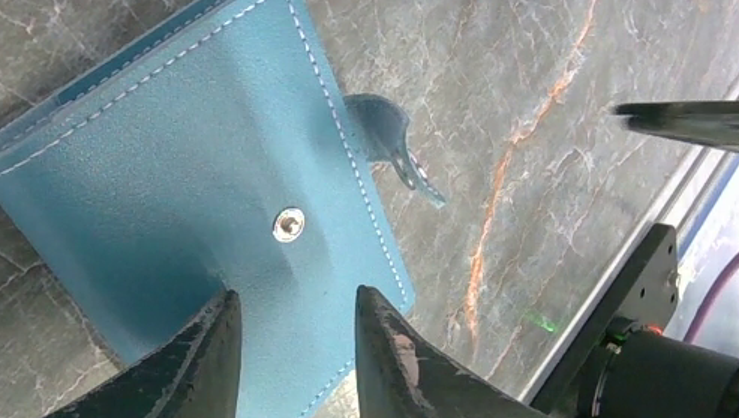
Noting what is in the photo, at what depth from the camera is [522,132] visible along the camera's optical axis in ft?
0.874

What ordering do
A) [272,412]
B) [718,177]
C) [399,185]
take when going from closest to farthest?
[272,412] < [399,185] < [718,177]

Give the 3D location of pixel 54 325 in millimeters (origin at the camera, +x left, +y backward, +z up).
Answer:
(68, -133, -25)

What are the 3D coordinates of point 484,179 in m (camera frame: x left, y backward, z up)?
(-0.043, -0.252, 0.011)

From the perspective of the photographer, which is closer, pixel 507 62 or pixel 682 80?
pixel 507 62

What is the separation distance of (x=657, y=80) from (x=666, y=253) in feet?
0.344

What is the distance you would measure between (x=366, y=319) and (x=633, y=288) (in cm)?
28.5

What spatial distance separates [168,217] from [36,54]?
41 millimetres

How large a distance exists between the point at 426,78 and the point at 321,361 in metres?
0.099

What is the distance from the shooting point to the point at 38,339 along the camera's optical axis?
0.130m

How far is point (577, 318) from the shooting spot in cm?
34.3

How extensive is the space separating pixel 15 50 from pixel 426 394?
0.323 feet

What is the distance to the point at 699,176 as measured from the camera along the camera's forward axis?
44.5 cm

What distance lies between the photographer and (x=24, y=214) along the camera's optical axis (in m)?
0.112

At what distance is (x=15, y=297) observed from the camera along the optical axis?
125 mm

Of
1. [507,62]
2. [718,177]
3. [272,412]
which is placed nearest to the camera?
[272,412]

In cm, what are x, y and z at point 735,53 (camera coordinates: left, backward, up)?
(-24.1, -45.8, 10.3)

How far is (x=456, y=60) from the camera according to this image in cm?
22.4

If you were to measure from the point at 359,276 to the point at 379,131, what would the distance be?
0.127 ft

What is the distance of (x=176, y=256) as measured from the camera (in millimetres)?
132

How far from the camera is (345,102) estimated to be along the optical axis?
16.1 cm

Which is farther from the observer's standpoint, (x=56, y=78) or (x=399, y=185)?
(x=399, y=185)

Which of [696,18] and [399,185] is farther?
[696,18]
